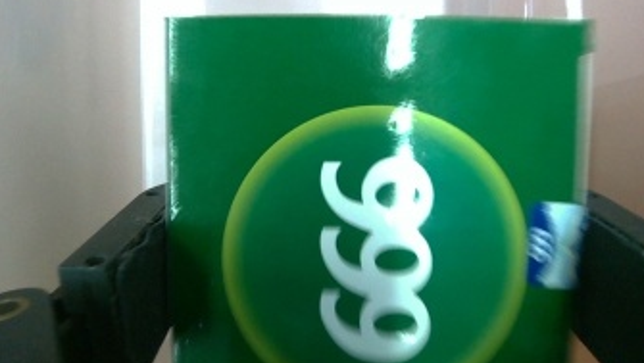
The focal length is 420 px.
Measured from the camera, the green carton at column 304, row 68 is 7.0 cm away.
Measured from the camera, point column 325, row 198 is 7.1 cm away.
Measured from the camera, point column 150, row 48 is 17.2 cm away.
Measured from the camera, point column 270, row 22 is 6.9 cm away.
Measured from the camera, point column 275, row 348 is 7.4 cm away.
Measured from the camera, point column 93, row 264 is 6.6 cm away.
